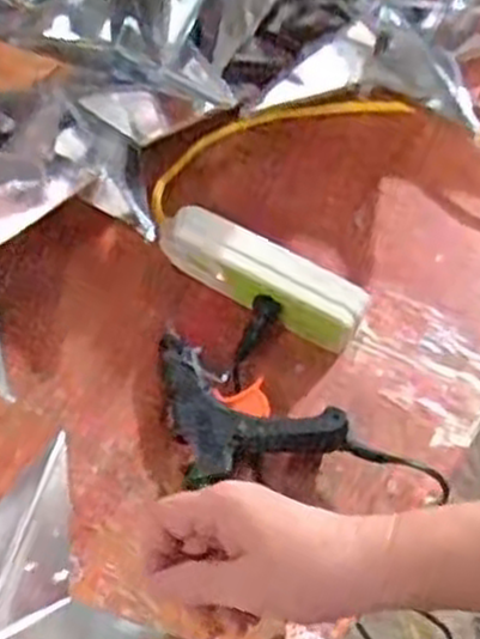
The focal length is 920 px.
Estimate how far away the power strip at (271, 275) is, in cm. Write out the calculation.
Opposite edges: (164, 220), (360, 327)
Real span: about 15.3 cm
Apparent span = sqrt((360 - 164)^2 + (327 - 220)^2) = 223 px
Distance from the camera = focal length * real span / apparent span = 920 * 15.3 / 223 = 63.1 cm
